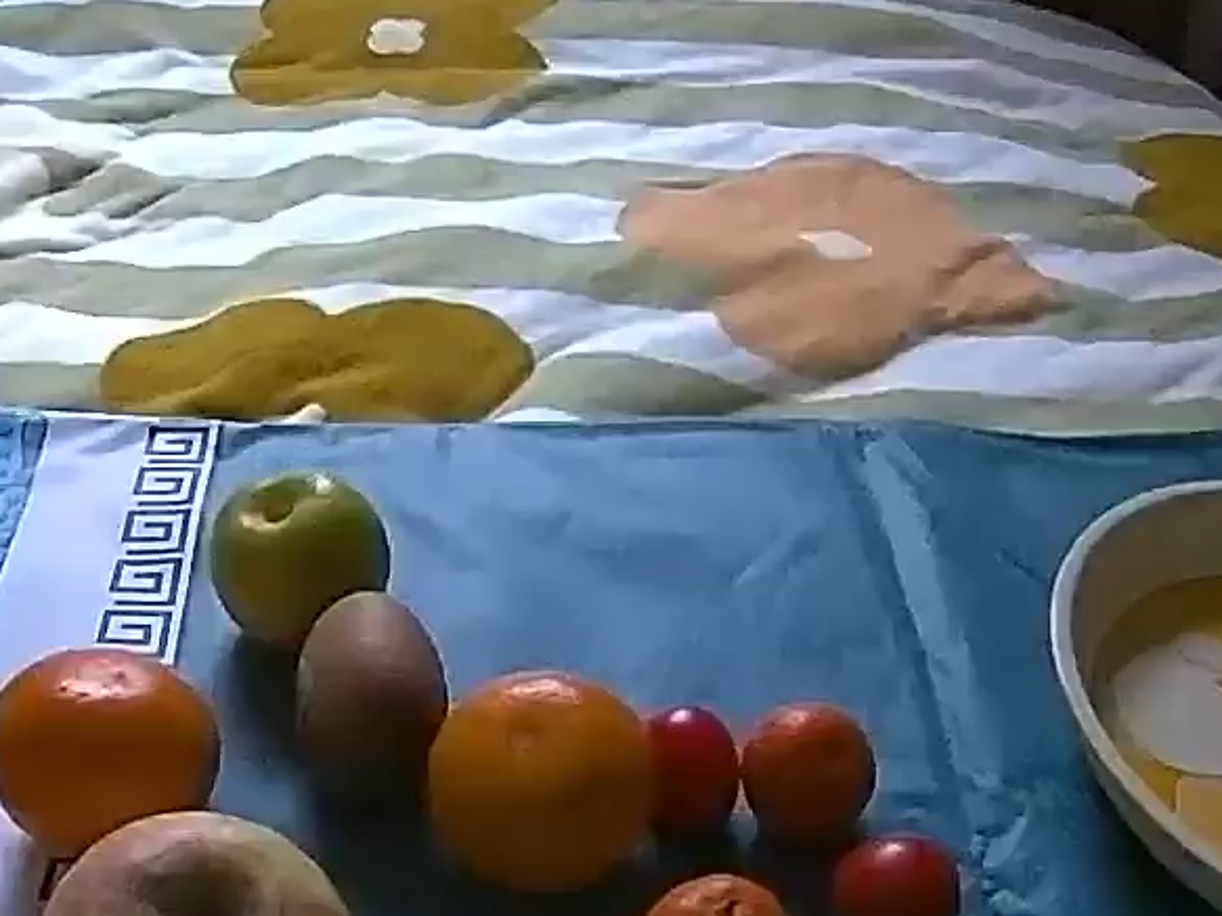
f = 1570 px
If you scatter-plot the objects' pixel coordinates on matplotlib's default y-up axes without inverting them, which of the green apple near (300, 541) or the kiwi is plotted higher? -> The kiwi.
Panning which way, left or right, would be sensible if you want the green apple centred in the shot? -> Left.
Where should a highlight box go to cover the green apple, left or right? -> Left.
